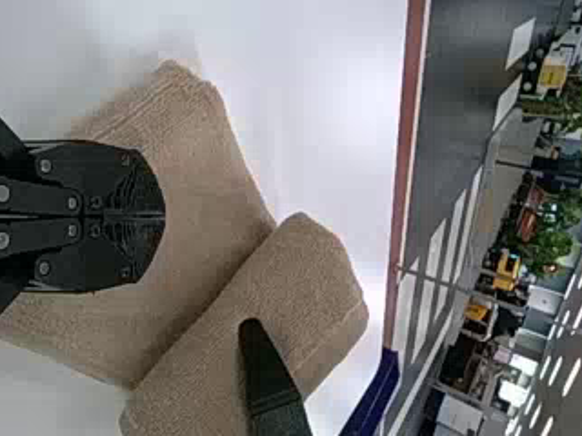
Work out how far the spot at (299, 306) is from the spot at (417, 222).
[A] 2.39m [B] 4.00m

[B] 4.00m

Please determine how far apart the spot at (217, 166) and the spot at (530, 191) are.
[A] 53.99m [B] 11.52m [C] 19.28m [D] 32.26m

[B] 11.52m

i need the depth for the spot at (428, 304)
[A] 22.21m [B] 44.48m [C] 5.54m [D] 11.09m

[C] 5.54m

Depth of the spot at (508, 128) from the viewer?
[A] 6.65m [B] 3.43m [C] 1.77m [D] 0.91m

[A] 6.65m

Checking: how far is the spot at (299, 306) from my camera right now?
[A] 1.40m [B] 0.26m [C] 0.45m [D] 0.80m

[B] 0.26m

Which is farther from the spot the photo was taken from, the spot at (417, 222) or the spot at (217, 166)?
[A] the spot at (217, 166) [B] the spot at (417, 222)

[B] the spot at (417, 222)

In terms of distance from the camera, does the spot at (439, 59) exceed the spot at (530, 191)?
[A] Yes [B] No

[B] No

